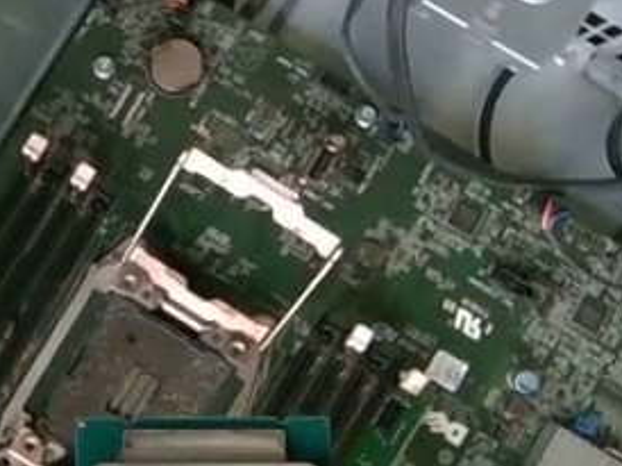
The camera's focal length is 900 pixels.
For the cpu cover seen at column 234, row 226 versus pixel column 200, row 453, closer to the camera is pixel column 200, row 453.
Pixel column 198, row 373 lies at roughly 13 in from the camera.
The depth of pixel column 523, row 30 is 11 in.
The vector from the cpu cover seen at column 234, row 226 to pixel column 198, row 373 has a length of 2 in.
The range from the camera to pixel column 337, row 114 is 14 in.
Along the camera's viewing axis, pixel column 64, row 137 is 13 in out.
